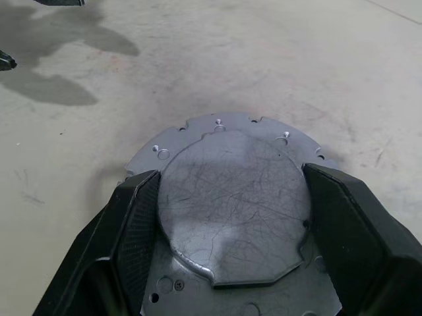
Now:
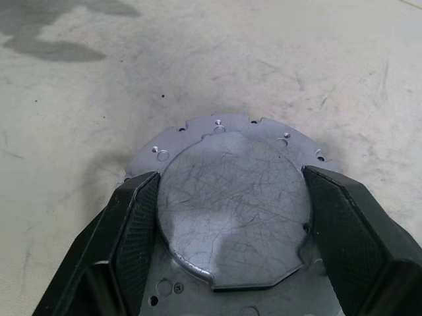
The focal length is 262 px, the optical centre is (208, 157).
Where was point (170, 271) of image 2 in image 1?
moved
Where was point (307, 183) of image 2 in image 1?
on the gripper
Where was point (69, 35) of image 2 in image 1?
[100, 58]
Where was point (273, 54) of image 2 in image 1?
[319, 95]
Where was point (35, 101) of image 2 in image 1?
[60, 130]
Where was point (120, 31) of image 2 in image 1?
[153, 58]
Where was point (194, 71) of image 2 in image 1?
[232, 109]
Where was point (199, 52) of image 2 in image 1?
[238, 87]
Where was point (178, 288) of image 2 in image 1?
moved
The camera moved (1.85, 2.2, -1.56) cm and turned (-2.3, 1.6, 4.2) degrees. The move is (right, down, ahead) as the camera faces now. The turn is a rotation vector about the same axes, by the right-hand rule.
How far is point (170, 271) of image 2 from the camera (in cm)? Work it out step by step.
In image 1: it moved, so can't triangulate
Estimated depth ≈ 8.5 cm
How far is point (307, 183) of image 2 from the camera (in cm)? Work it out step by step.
In image 1: it moves with the camera, so can't triangulate
Estimated depth ≈ 9.8 cm
